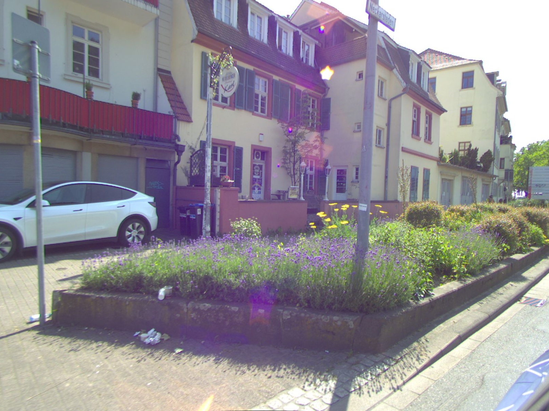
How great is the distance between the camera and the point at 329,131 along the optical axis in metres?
18.5

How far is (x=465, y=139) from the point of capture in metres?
35.1

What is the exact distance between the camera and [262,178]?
15.8 m

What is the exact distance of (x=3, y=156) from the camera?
8317 millimetres

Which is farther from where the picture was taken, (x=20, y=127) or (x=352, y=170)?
(x=352, y=170)

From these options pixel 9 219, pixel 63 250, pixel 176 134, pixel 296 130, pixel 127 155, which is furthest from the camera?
pixel 296 130

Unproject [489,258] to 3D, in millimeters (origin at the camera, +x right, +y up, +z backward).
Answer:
(3581, -844, -5824)

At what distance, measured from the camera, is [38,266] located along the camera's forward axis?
252 inches

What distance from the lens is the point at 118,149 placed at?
1058cm

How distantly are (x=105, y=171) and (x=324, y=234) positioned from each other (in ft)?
26.3

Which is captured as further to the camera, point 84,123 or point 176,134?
point 176,134

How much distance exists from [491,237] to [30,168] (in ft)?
34.4

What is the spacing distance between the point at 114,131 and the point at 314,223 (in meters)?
7.79

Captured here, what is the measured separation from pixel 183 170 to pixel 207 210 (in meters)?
2.94

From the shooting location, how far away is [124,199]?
859 cm

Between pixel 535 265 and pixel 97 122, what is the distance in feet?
38.2

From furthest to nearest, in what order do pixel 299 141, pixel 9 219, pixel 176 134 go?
pixel 299 141, pixel 176 134, pixel 9 219

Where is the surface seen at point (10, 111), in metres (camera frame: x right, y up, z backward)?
(-6.41, 2.20, -8.02)

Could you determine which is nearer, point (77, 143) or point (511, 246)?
point (511, 246)

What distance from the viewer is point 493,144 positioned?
33.7m

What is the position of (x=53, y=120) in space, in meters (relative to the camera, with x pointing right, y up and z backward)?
(-5.71, 2.12, -8.56)

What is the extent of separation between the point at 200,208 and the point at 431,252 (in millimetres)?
6596

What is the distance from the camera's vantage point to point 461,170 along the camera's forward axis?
26864 millimetres
